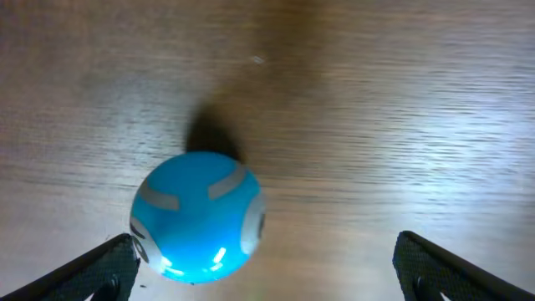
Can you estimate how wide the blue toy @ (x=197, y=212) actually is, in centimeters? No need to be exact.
5 centimeters or so.

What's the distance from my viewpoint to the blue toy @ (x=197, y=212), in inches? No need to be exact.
Roughly 4 inches.

